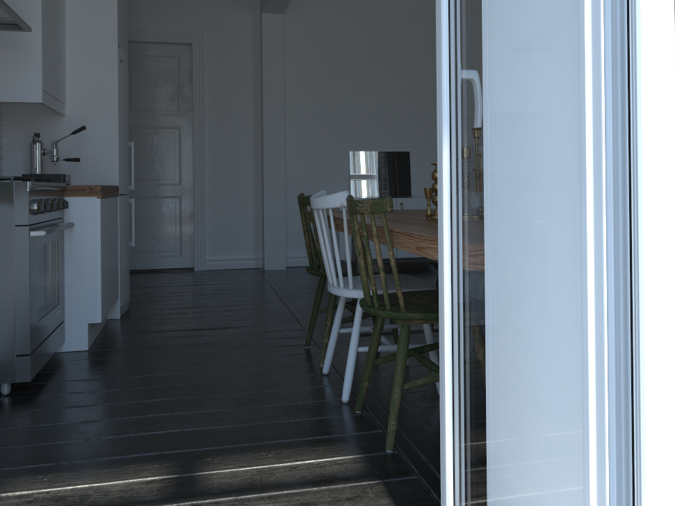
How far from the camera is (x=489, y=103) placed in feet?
45.1

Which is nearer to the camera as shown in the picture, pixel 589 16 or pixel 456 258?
pixel 589 16

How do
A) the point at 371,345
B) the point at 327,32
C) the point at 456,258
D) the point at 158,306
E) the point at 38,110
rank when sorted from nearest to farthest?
1. the point at 371,345
2. the point at 38,110
3. the point at 158,306
4. the point at 327,32
5. the point at 456,258

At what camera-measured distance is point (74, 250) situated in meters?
3.25

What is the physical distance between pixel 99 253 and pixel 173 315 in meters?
1.00

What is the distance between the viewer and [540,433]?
1380cm

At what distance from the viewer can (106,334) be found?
3667 mm

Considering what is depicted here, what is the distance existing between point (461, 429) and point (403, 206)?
7.39m

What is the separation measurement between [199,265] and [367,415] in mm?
4306

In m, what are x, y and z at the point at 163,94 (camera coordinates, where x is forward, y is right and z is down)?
(6.17, -1.80, -1.64)

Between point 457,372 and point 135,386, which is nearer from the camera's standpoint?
point 135,386

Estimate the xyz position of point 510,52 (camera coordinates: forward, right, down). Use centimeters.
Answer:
(1384, 403, -465)

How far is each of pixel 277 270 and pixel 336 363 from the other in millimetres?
3392

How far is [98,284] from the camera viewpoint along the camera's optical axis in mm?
3298

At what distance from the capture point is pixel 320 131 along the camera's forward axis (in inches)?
257

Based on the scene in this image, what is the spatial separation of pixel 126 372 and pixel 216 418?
0.79 metres

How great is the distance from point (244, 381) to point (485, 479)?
10.8m

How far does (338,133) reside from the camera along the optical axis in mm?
6583

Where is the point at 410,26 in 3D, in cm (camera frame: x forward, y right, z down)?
(664, 82, -254)

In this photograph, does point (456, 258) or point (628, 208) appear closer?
point (628, 208)

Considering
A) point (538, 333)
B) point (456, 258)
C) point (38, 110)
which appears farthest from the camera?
point (538, 333)

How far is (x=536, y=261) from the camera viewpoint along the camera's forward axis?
47.9ft

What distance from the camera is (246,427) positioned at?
2268 millimetres
